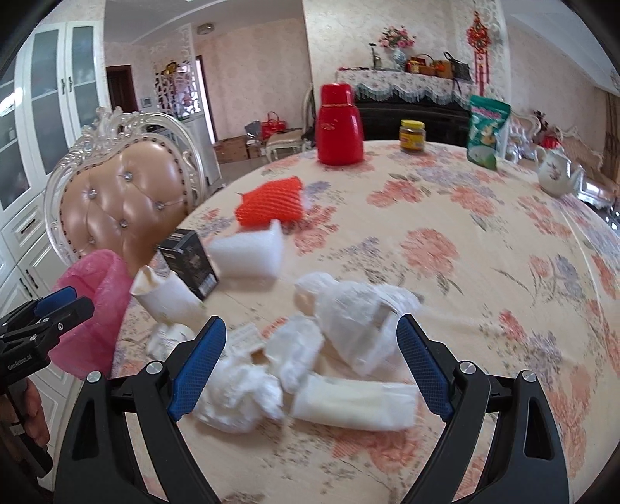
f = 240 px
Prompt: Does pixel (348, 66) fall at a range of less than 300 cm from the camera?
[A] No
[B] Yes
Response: [B] Yes

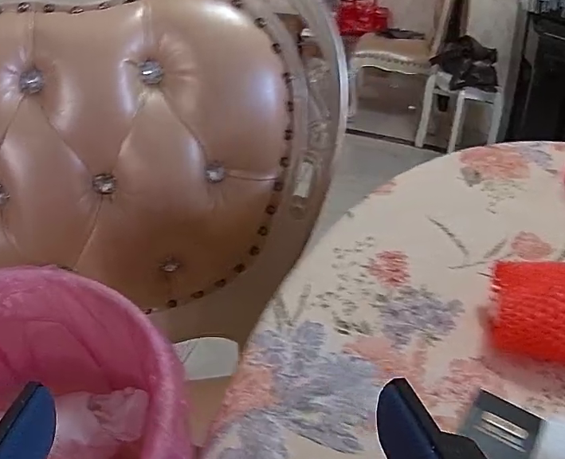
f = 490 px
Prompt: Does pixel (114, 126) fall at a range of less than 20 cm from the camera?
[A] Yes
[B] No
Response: [B] No

